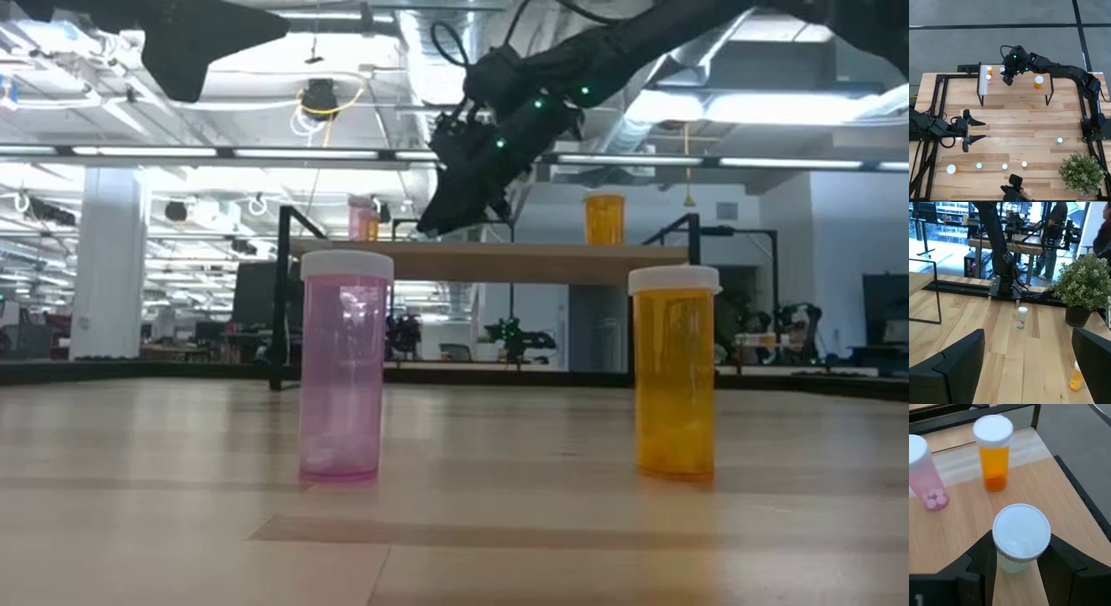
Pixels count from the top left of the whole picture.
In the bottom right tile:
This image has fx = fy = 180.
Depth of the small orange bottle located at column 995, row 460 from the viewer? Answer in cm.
Around 13.2 cm.
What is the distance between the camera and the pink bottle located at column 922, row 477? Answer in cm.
Around 11.9 cm.
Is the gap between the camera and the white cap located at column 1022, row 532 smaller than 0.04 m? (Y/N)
N.
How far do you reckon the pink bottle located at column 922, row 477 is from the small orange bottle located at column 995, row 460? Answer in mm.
Around 52 mm.
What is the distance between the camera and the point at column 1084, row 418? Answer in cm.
Around 171.5 cm.
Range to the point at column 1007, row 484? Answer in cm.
Around 16.9 cm.
